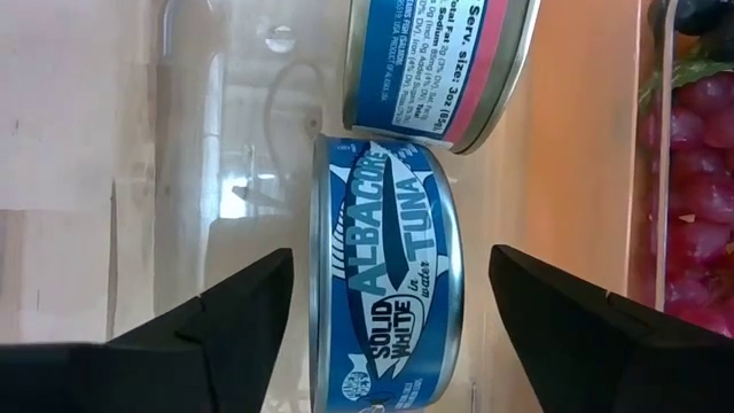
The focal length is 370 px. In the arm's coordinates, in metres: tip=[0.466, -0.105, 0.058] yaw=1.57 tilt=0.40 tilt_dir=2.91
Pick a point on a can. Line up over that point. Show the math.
Can: pixel (385, 316)
Going straight down, the gripper lands at: (401, 268)
Error right in the image ≈ -0.009 m
Error up in the image ≈ -0.007 m
Image right, in the arm's axes = (cos(yaw), sin(yaw)) = (cos(1.57), sin(1.57)) = (0.001, 1.000)
Image up, in the arm's axes = (-sin(yaw), cos(yaw)) = (-1.000, 0.001)
Move = error right · image right + error up · image up = -0.009 · (0.001, 1.000) + (-0.007) · (-1.000, 0.001) = (0.007, -0.009) m
New position = tip + move = (0.466, -0.105) + (0.007, -0.009) = (0.473, -0.114) m
Length of the move = √(0.007² + (-0.009)²) = 0.011 m
Lined up before moving (within 0.02 m)? 0.011 < 0.02, so yes
